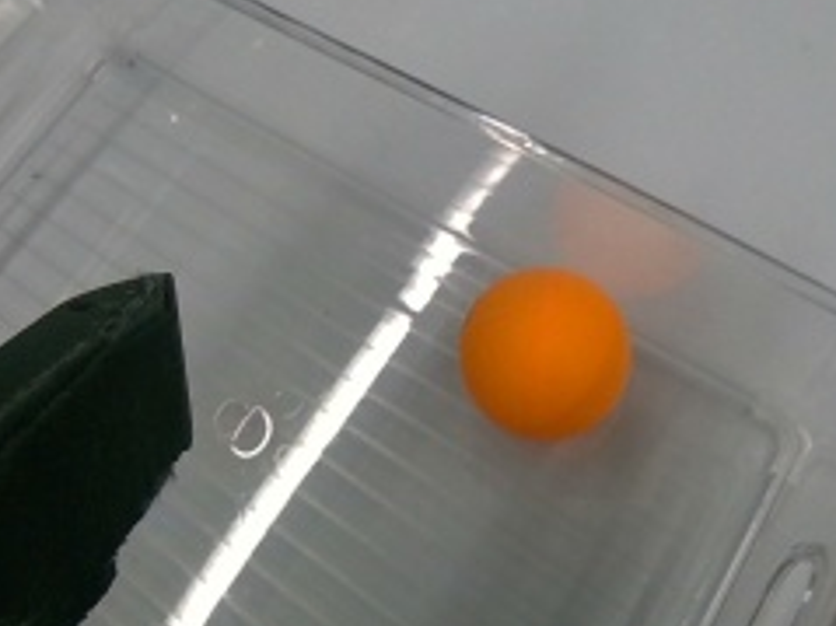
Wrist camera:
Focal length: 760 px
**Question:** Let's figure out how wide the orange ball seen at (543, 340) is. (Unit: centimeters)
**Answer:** about 3.8 centimeters

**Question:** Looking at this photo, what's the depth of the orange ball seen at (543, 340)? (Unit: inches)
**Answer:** about 6.6 inches

